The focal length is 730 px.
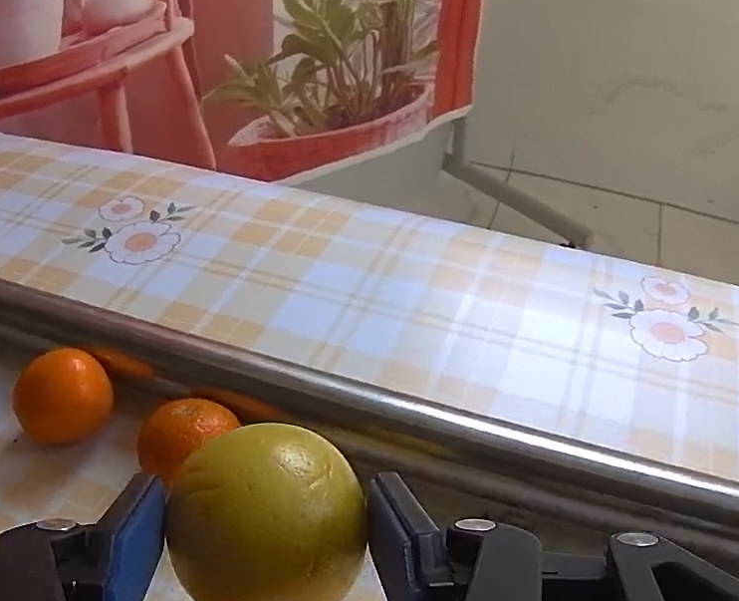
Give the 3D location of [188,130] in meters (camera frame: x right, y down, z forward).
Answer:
(-0.210, -0.202, 0.845)

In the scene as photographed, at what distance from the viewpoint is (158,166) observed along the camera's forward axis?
0.453 m

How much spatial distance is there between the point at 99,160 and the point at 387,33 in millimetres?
619

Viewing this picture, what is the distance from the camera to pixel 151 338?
0.905ft

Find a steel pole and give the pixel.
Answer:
(500, 419)

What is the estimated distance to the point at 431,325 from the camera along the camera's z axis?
0.328 metres

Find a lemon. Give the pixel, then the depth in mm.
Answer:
(265, 523), 120 mm

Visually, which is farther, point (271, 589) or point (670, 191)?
point (670, 191)

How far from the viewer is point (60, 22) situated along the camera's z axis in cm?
66.5

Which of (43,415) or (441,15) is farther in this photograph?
(441,15)

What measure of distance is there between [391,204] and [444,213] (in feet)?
0.363

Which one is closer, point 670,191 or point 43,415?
point 43,415

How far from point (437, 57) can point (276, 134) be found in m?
0.291

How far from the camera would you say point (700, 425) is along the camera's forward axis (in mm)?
282

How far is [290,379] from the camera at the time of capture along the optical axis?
26.1cm

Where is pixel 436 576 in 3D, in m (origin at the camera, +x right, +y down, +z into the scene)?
(0.010, 0.037, 0.096)

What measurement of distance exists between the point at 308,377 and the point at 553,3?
1080 mm

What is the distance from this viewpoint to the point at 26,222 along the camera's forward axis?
0.392 metres

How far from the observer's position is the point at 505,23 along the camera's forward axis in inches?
46.72
